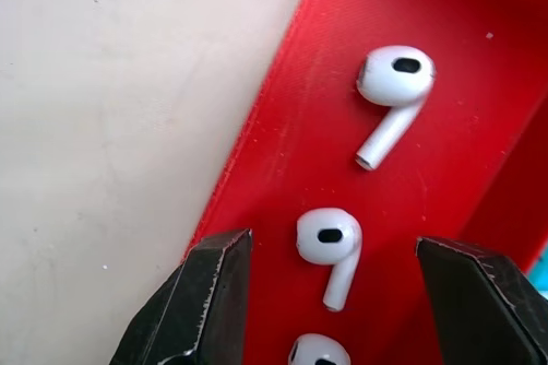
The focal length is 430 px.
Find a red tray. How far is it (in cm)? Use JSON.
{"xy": [528, 102], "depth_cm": 11.7}
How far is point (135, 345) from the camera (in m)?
0.06
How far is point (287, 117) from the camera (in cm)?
11.1
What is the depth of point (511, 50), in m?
0.11
